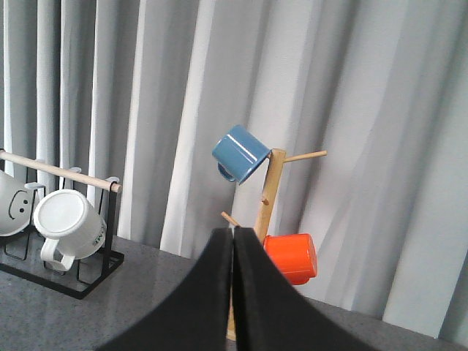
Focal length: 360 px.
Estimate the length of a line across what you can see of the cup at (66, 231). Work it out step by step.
Actual size ≈ 11.7 cm
Opposite edges: (44, 197), (84, 257)
Size in pixels = √((84 − 44)² + (257 − 197)²) = 72 px
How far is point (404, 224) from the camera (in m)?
0.637
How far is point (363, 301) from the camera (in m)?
0.686
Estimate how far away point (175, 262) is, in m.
0.728
